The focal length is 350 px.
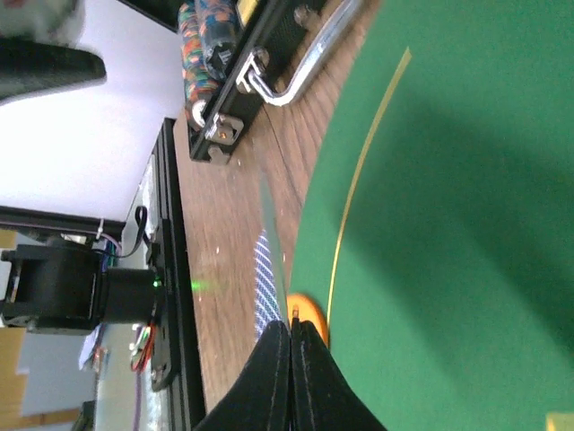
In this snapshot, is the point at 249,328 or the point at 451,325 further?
the point at 249,328

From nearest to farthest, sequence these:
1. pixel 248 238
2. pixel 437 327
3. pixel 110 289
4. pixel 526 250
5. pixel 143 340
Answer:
pixel 526 250
pixel 437 327
pixel 248 238
pixel 110 289
pixel 143 340

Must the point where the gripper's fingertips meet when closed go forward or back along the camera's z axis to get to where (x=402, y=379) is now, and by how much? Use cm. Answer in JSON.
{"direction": "forward", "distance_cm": 4.0}

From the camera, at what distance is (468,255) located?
12.1 centimetres

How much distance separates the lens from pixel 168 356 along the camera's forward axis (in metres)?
0.347

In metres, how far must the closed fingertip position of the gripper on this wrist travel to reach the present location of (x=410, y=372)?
0.065

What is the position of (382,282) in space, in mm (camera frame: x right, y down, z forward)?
(42, 29, 151)

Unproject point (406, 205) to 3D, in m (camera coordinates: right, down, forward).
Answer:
(0.051, -0.004, 0.147)

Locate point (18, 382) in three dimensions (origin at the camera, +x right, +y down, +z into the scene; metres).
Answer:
(-1.736, 1.089, 2.256)

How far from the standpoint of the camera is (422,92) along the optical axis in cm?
14.9

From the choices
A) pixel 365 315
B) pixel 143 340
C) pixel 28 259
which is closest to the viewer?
pixel 365 315

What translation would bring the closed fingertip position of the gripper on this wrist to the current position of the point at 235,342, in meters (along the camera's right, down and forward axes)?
(-0.038, 0.059, 0.162)

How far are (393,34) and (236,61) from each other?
12.0cm

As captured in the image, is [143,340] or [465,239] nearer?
[465,239]

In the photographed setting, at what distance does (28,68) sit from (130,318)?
34.8cm

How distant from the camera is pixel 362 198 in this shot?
0.168 meters

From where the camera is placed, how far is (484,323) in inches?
4.45

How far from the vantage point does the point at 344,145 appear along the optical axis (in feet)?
0.608

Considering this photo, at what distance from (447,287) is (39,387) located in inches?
117.09

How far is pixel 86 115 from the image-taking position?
545 mm

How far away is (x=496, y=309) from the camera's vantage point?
0.111m

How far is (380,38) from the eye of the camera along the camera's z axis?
17.5 cm

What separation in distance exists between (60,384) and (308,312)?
9.505 feet

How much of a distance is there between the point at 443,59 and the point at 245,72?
5.70 inches

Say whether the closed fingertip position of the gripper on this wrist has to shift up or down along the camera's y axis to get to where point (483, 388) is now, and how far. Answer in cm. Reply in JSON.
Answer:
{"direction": "down", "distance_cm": 2.1}

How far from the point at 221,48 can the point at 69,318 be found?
11.32 inches

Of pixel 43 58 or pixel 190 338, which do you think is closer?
pixel 43 58
